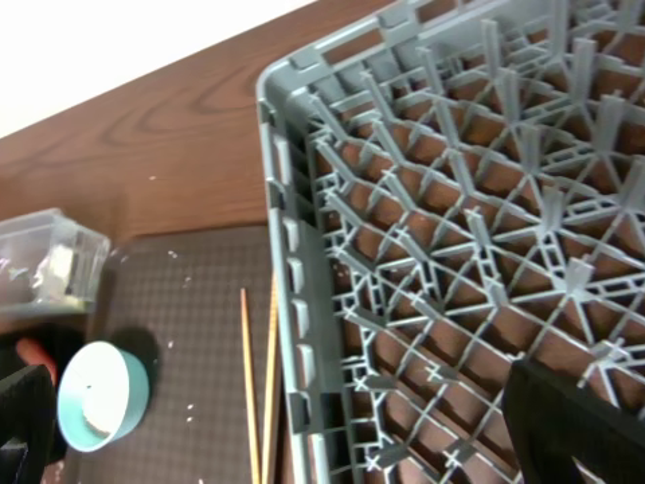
What's the distance to the point at (355,131) from the camera position? Measure in cm. A rough figure will do. Just the number.

49

Could you work out the distance between the point at (8,303) and the point at (355,131)? Measure in cm. A rough figure will do. Just the number.

64

Which has the larger distance to the camera, the point at (577,343) or the point at (8,303)?

point at (8,303)

